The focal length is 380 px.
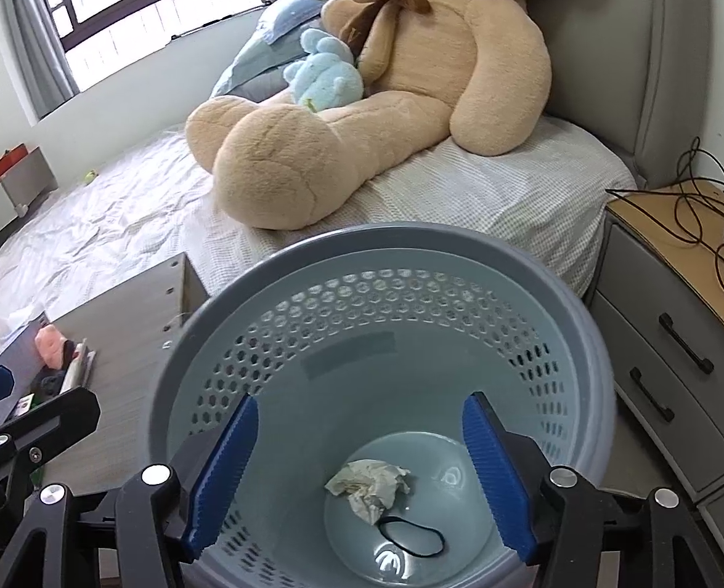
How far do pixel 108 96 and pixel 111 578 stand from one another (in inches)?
74.77

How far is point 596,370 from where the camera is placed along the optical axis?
148 mm

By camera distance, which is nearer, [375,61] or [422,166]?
[422,166]

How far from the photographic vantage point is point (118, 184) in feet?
3.364

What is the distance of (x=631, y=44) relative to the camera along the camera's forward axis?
1.441 feet

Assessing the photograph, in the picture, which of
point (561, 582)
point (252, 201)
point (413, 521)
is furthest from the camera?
point (252, 201)

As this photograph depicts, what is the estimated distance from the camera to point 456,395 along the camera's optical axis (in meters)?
0.348

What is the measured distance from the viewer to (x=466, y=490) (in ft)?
1.152

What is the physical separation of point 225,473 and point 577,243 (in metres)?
0.607

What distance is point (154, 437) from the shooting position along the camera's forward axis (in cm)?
18.2

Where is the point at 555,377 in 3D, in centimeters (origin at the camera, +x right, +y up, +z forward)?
(11.3, -4.8, 19.6)

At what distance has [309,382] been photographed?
344 mm

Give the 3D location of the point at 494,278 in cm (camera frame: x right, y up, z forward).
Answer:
(8.8, 1.1, 24.3)

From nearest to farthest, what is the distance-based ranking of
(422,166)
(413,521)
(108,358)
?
(108,358)
(413,521)
(422,166)

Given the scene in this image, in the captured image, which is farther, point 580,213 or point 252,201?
point 580,213

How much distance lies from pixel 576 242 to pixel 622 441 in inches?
17.39

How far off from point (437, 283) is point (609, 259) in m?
0.462

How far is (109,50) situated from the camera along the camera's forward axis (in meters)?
1.312

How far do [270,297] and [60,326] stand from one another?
0.287m

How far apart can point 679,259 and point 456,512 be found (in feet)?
1.559

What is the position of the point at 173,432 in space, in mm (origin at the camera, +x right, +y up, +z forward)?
(-116, -84, 201)

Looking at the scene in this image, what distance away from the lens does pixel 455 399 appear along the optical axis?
13.88 inches
